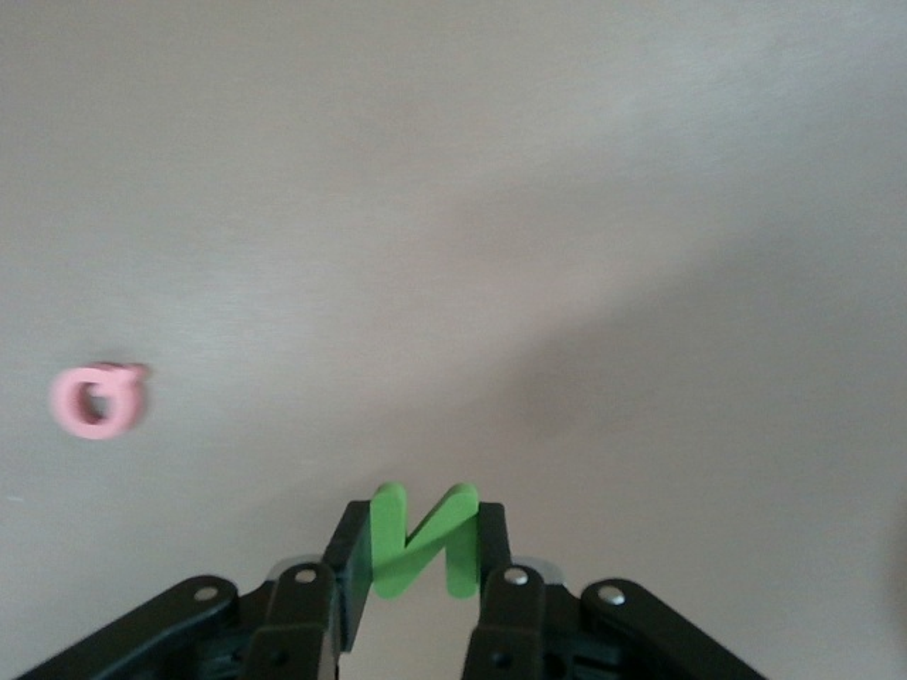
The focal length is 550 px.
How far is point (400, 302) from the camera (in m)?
0.233
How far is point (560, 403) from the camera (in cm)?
24.0
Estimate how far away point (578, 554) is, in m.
0.252
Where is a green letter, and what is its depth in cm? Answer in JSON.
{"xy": [448, 527], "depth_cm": 15.1}
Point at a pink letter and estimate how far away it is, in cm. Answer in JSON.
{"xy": [115, 383], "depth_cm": 23.0}
